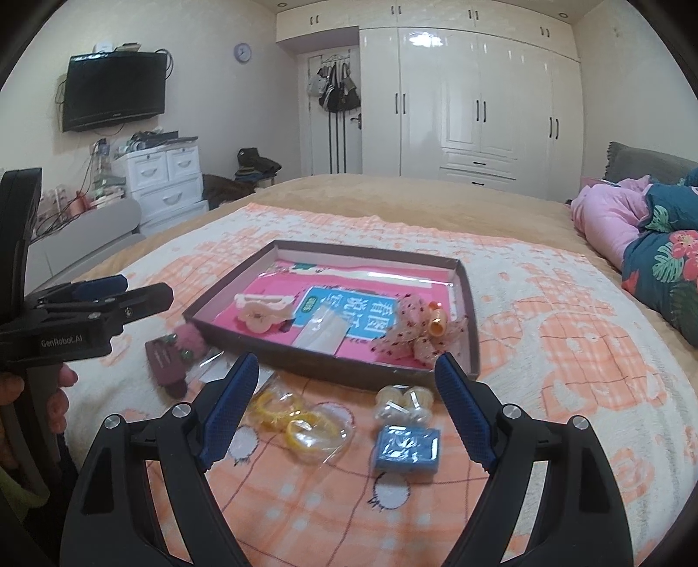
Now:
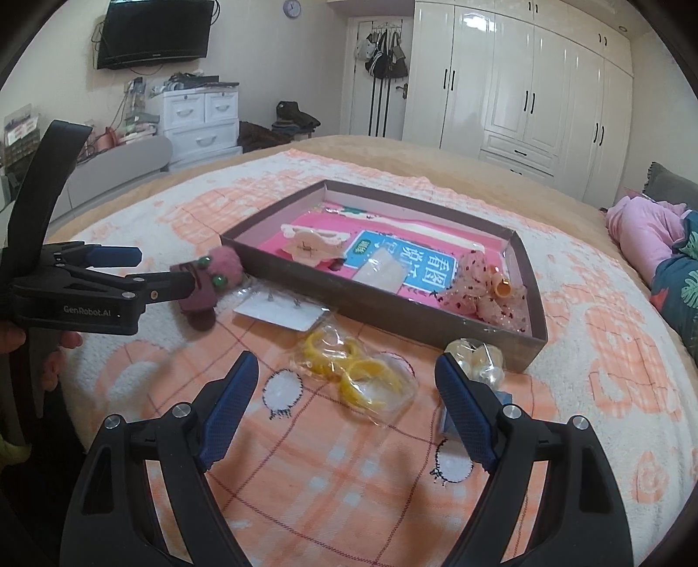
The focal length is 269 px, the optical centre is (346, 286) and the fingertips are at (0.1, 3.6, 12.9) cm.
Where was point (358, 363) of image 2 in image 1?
[298, 417]
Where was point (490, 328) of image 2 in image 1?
[420, 372]
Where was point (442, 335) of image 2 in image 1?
[377, 382]
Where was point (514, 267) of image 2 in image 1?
[460, 297]
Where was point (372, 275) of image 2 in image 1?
[313, 335]
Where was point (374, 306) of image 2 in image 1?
[313, 365]
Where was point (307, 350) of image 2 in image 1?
[257, 409]
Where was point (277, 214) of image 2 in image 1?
[231, 283]
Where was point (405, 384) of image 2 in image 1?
[341, 430]
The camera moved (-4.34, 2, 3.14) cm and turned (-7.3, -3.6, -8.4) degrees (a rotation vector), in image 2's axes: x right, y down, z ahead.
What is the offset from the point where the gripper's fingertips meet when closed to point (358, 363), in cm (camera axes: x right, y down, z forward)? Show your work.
In image 1: (298, 417)
Lens distortion: too large to triangulate
Depth by eye ≈ 15.8 cm
Right of the camera ≈ 0.7 cm
Down from the camera ≈ 4.7 cm
Offset = (right, down, depth) - fingertips = (0.7, 4.7, 15.8) - (0.1, 3.6, 12.9) = (0.6, 1.1, 2.9) cm
Would the fingertips close on that exact spot? no
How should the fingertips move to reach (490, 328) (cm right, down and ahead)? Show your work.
In image 1: (420, 372)
Lens distortion: too large to triangulate
Depth by eye ≈ 17.1 cm
Right of the camera ≈ 10.3 cm
Down from the camera ≈ 3.0 cm
Offset = (right, down, depth) - fingertips = (10.3, 3.0, 17.1) - (0.1, 3.6, 12.9) = (10.2, -0.6, 4.2) cm
Would the fingertips close on that exact spot? no
